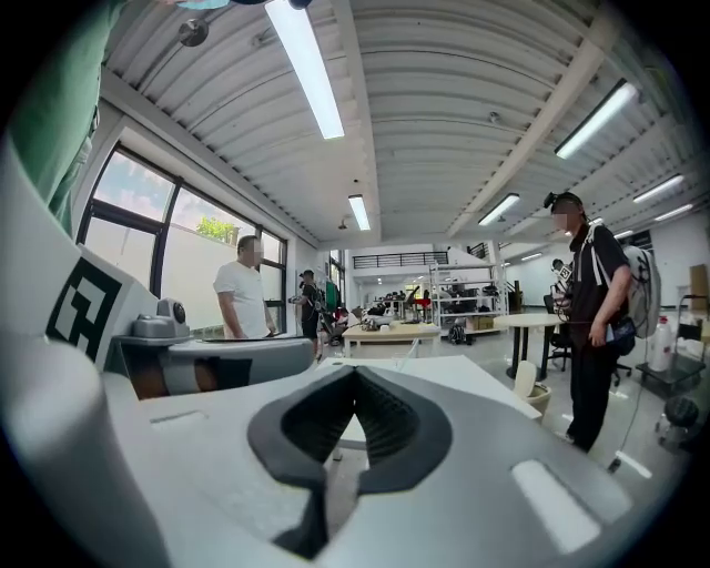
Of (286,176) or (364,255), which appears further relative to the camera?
(364,255)

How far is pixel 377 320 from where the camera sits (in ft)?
5.858

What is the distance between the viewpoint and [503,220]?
261.2 centimetres

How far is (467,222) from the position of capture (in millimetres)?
3221

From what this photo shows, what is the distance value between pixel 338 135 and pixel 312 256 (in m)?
3.525

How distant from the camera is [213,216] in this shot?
6.143ft

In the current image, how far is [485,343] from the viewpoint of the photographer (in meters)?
2.964

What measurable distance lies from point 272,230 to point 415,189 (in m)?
2.780

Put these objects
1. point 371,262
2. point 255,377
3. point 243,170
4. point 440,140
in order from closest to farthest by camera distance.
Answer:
point 255,377
point 440,140
point 243,170
point 371,262

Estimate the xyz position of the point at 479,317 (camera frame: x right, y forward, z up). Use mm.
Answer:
(2961, 3505, -855)

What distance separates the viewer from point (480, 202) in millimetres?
2373

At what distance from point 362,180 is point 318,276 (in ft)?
7.735

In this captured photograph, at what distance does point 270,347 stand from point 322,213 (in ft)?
11.468

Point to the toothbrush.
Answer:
(414,350)

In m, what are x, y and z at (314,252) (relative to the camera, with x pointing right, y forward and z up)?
(-1.246, 4.646, 0.869)

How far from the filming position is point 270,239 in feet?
10.513

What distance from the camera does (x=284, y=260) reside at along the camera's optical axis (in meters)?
3.606

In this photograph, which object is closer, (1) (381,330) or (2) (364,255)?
(1) (381,330)
